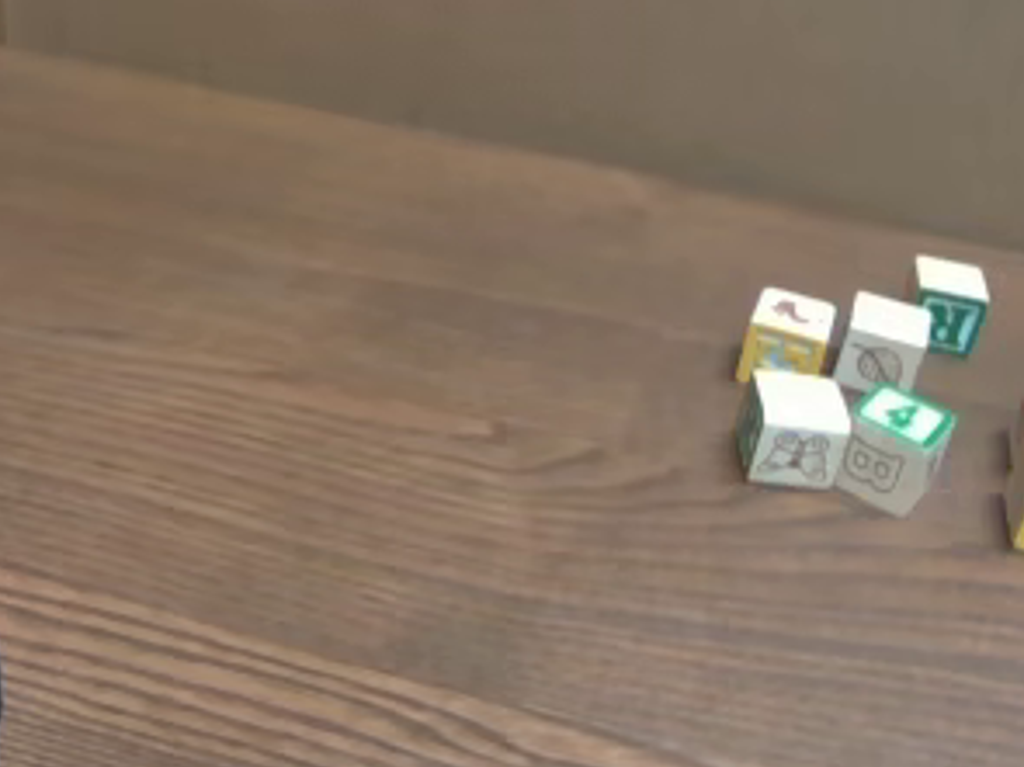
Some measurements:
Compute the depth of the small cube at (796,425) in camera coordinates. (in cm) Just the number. 38.6
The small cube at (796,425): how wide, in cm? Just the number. 3.6
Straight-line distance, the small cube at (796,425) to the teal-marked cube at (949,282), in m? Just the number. 0.146
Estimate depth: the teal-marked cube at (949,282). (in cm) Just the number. 48.8
